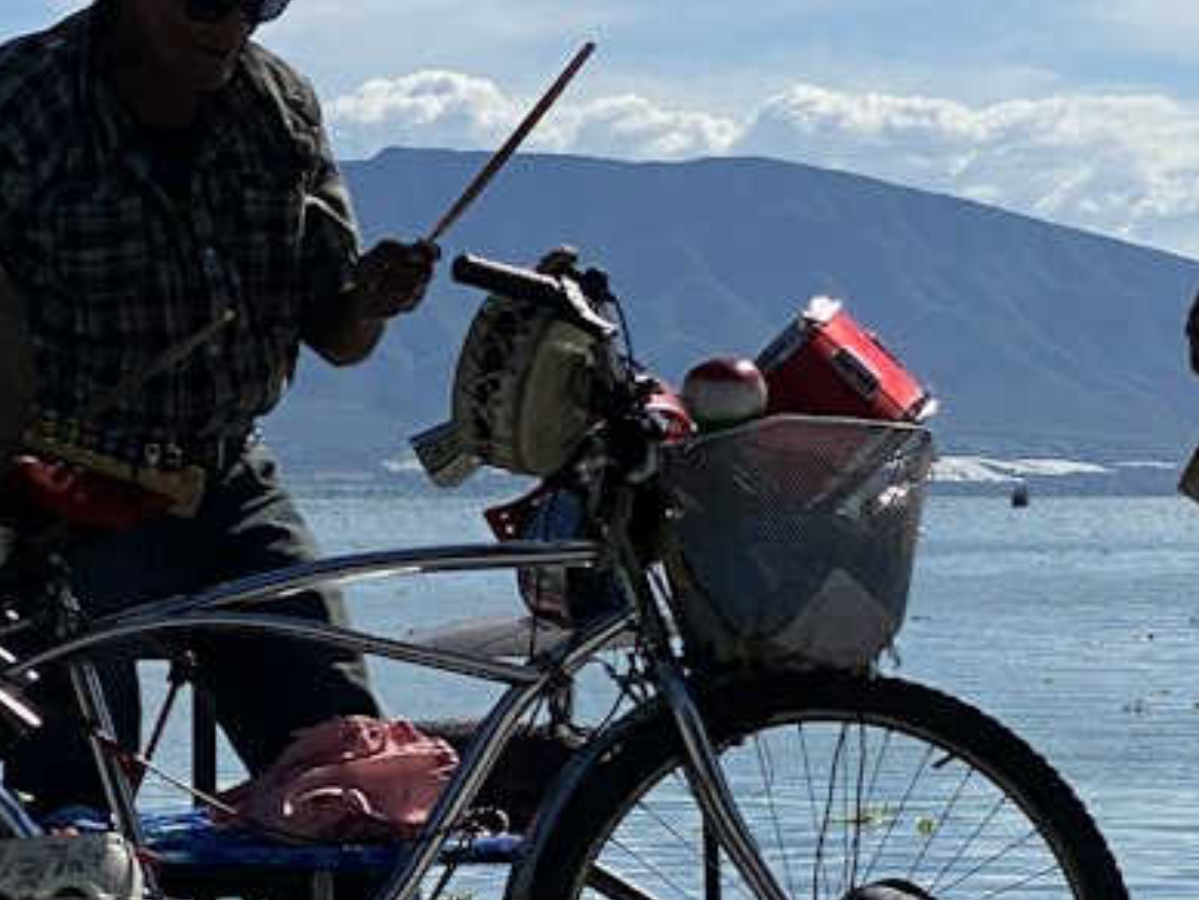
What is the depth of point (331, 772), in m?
6.37
